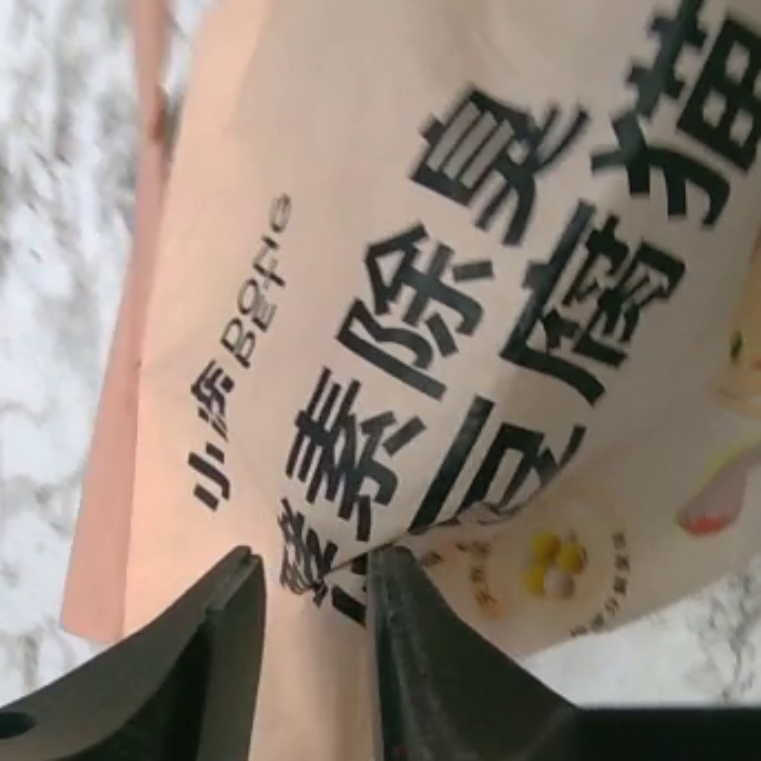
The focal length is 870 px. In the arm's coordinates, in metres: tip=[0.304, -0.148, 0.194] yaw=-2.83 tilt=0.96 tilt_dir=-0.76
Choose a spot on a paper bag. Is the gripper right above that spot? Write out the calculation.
Paper bag: at (573, 251)
Going straight down, the gripper lands at: (324, 563)
Gap right in the picture ≈ 0.043 m
Gap up in the picture ≈ 0.050 m
Picture right, in the arm's axes = (cos(yaw), sin(yaw)) = (cos(-2.83), sin(-2.83)) = (-0.952, -0.307)
Picture up, in the arm's axes = (-sin(yaw), cos(yaw)) = (0.307, -0.952)
Move = gap right × picture right + gap up × picture up = 0.043 × (-0.952, -0.307) + 0.050 × (0.307, -0.952) = (-0.026, -0.061) m
Goal = tip + move = (0.304, -0.148) + (-0.026, -0.061) = (0.278, -0.209) m
Length of the move = √((-0.026)² + (-0.061)²) = 0.066 m
Lined up (within 0.02 m)? 0.066 ≥ 0.02, so no
